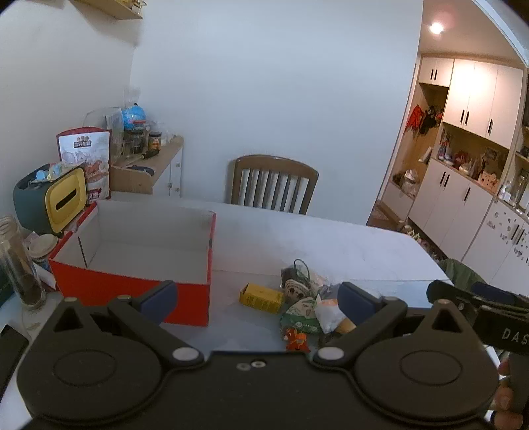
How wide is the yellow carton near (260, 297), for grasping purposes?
about 4.4 centimeters
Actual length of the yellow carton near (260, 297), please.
about 7.9 centimeters
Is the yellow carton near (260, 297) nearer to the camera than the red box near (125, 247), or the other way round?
the yellow carton
